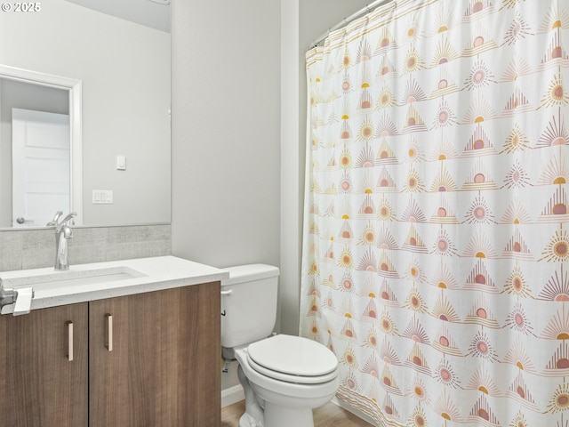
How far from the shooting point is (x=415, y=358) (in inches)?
61.3

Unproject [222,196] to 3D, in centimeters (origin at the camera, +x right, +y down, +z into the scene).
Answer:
(-35, -10, 204)

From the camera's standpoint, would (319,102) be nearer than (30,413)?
No

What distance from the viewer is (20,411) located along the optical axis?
1.09 m

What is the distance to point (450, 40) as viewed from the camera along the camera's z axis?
142cm

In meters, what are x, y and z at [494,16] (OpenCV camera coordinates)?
(0.74, -0.69, 1.28)

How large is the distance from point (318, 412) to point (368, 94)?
169cm

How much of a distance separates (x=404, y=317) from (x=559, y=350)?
58 centimetres

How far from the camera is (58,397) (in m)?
1.15

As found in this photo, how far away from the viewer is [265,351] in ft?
5.61

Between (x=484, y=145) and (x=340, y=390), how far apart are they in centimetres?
142

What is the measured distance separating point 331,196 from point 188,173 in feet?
2.53

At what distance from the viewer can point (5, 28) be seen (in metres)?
1.47

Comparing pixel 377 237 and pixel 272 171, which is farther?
pixel 272 171

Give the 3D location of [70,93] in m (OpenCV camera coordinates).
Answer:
(-0.95, -0.53, 1.62)

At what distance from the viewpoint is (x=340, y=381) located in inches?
76.9

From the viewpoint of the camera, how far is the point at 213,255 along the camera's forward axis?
2014mm

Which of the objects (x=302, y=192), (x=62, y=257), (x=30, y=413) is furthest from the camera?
(x=302, y=192)

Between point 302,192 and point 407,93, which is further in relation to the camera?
point 302,192

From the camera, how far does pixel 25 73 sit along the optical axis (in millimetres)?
1515

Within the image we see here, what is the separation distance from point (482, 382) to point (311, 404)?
0.66 m

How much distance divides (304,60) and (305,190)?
0.78 metres

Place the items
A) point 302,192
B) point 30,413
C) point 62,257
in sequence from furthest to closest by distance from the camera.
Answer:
1. point 302,192
2. point 62,257
3. point 30,413
